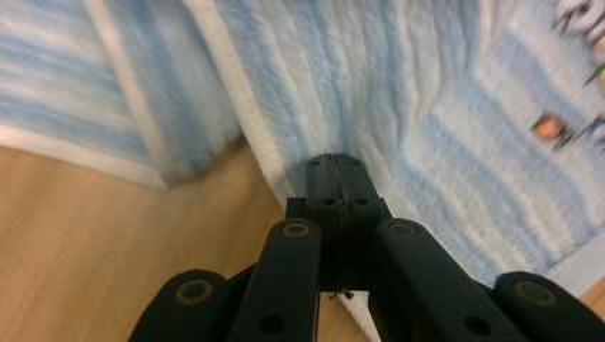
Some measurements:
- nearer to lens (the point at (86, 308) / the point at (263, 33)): the point at (263, 33)
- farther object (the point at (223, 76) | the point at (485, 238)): the point at (485, 238)
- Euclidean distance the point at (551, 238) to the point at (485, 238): 3 cm
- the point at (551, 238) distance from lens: 13 cm
